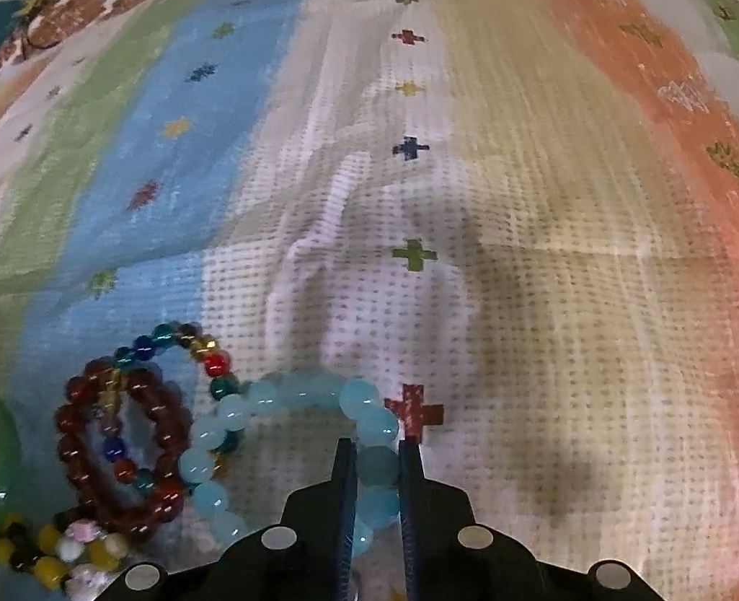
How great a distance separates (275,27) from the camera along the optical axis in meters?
0.285

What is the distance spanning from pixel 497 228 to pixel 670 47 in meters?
0.269

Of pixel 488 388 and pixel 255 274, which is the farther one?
pixel 255 274

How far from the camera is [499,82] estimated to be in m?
0.215

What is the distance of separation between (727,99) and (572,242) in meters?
0.223

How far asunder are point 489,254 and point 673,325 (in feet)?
0.248

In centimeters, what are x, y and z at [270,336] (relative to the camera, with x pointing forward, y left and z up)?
(15.5, 3.5, -1.2)

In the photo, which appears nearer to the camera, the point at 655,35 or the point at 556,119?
the point at 556,119

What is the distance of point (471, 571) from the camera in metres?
0.065

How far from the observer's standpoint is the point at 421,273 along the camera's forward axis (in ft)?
0.518

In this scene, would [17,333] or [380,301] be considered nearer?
[380,301]

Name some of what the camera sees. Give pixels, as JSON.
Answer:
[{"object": "dark red bracelet", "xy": [148, 455]}, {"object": "pale blue bead bracelet", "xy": [270, 401]}]

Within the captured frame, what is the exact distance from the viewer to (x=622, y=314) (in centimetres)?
14.1

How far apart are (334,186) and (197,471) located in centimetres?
12.5

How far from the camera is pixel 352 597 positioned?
108 mm

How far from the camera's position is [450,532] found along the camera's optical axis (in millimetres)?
74

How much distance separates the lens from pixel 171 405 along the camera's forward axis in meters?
0.149

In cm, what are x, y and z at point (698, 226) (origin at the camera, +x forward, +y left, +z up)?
(15.6, -14.5, 3.7)
